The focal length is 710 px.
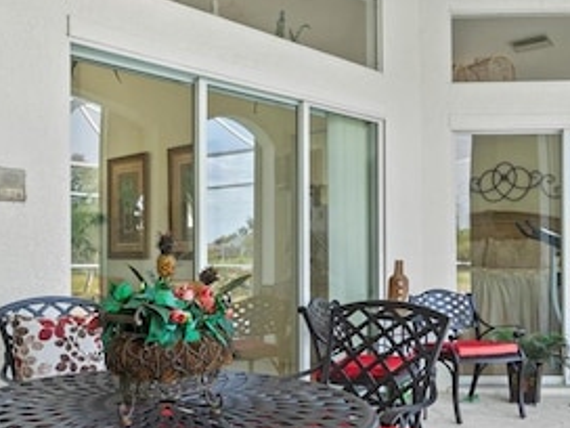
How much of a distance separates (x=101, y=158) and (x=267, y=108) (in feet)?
4.82

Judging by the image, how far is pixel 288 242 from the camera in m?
5.04

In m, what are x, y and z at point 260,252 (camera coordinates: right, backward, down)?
(-0.18, -4.82, 0.27)

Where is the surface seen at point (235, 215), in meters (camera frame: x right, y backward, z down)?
(-0.34, -4.62, 0.01)

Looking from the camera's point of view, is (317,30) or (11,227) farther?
(317,30)

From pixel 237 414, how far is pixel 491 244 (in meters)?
4.89

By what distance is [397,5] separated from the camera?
6098 millimetres

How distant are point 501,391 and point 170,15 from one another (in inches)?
162

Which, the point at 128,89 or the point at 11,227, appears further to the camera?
the point at 128,89

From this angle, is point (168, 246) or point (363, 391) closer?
point (168, 246)

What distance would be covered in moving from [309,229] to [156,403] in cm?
330

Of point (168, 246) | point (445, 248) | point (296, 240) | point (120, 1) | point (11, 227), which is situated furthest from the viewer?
point (445, 248)

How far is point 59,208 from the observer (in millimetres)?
3422

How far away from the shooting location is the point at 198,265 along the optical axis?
14.1 ft

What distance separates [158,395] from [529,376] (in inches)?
173

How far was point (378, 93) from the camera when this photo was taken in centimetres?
581

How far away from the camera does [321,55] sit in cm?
528

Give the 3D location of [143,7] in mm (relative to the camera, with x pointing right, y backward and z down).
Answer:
(-801, -3928, -1151)

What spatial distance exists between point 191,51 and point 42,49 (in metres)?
1.06

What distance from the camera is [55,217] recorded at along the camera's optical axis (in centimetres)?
339

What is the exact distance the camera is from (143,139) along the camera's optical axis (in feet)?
13.1

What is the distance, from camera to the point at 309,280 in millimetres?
5166

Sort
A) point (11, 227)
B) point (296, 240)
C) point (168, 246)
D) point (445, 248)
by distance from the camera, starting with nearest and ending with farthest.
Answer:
point (168, 246) → point (11, 227) → point (296, 240) → point (445, 248)
